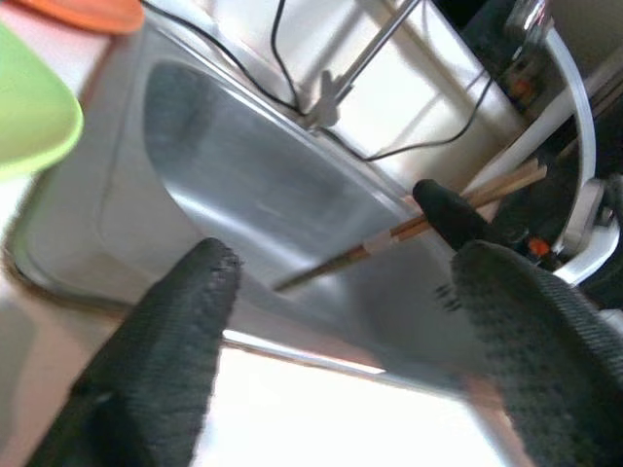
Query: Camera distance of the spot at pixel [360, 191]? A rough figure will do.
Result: 590 mm.
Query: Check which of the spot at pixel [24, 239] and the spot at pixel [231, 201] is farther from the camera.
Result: The spot at pixel [231, 201].
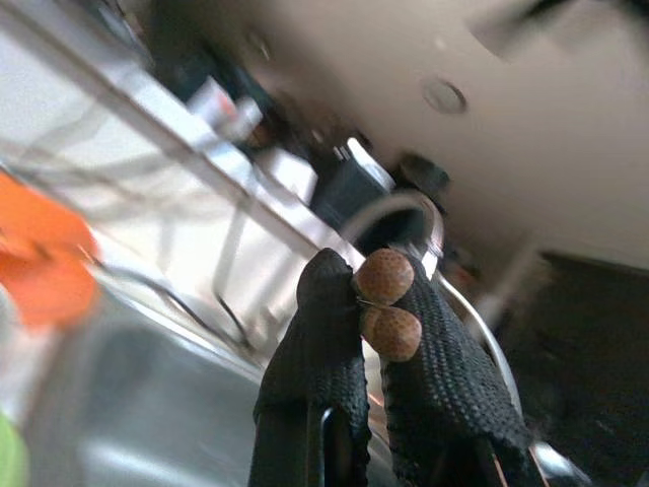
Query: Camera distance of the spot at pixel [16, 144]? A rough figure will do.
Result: 464 mm.
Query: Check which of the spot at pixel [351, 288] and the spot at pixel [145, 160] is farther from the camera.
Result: The spot at pixel [145, 160].
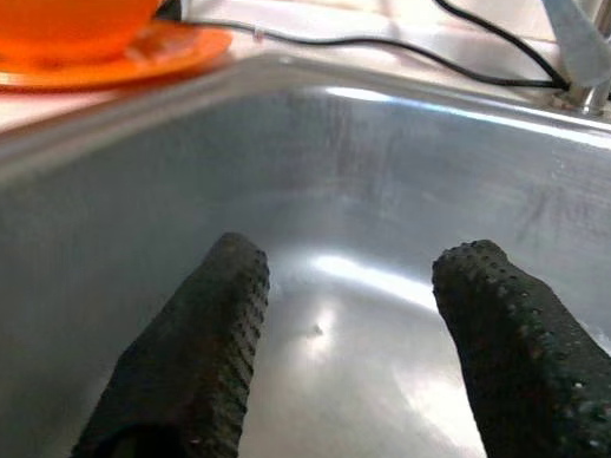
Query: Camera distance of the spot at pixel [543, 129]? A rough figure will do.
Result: 305 mm.
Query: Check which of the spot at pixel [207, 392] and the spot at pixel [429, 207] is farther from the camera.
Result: The spot at pixel [429, 207].
